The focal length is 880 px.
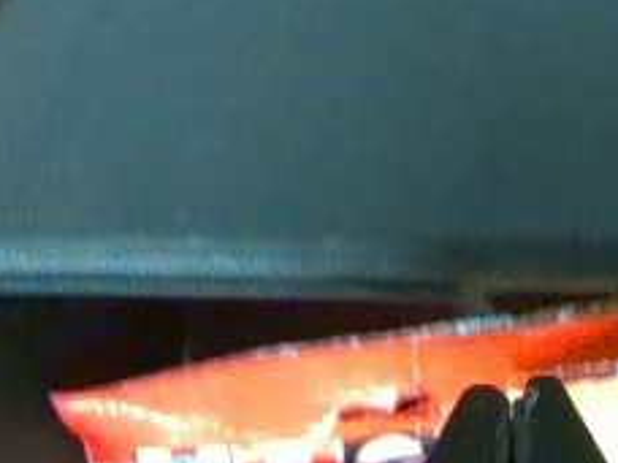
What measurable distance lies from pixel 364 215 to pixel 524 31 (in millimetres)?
35

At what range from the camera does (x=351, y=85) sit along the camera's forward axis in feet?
0.404

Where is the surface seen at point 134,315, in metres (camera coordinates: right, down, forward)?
(-0.033, 0.016, 0.187)

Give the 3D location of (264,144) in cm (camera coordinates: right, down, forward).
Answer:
(-0.6, -1.2, 12.3)

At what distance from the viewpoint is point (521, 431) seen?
8.2 centimetres

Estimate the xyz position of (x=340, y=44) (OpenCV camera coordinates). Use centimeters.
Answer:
(0.5, -2.7, 12.7)

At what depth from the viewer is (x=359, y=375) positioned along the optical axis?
158 millimetres

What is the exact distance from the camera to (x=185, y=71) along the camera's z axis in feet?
0.434

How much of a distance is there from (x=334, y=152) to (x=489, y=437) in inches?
1.98

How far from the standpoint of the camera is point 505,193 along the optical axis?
0.109 meters

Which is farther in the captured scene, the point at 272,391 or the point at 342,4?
the point at 272,391

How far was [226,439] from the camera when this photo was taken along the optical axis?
0.164 m

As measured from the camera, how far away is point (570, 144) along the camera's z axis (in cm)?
10.9

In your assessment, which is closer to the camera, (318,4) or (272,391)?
(318,4)

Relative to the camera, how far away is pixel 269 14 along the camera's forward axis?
13.3cm

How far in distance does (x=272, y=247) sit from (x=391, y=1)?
0.041 metres

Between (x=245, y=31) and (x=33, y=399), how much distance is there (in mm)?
71

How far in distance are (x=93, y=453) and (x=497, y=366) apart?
0.236ft

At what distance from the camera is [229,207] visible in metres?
0.121
